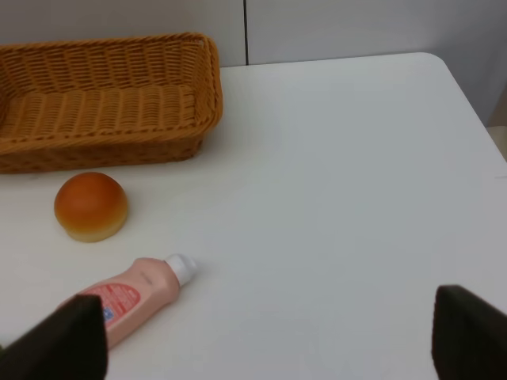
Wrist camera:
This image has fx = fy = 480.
<question>Nearer to the end effector: the bread bun @ (91,206) or the pink bottle @ (131,299)?</question>
<answer>the pink bottle</answer>
